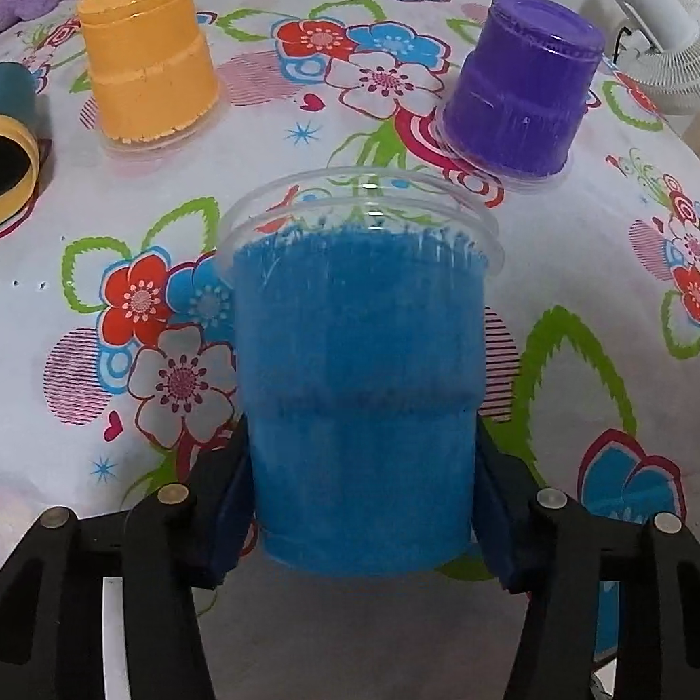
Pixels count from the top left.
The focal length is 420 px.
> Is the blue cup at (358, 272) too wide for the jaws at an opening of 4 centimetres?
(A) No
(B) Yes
B
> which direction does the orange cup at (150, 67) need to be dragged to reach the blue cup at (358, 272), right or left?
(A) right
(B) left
A
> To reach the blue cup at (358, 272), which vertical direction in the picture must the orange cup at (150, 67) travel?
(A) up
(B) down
B
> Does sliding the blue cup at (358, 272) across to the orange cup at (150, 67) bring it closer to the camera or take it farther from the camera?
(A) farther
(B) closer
A
